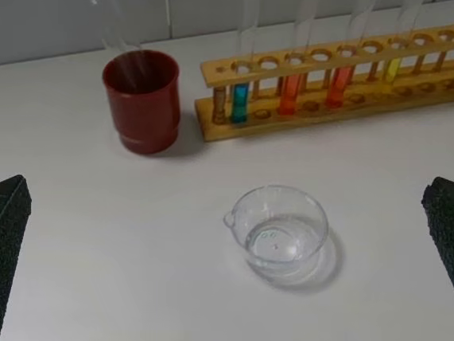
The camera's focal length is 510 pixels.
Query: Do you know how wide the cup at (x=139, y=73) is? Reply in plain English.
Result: Something like 71 millimeters.
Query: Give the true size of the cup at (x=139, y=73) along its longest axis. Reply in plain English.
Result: Around 110 millimeters, longest side.
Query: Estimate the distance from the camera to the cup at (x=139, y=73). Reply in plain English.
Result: 562 millimeters.
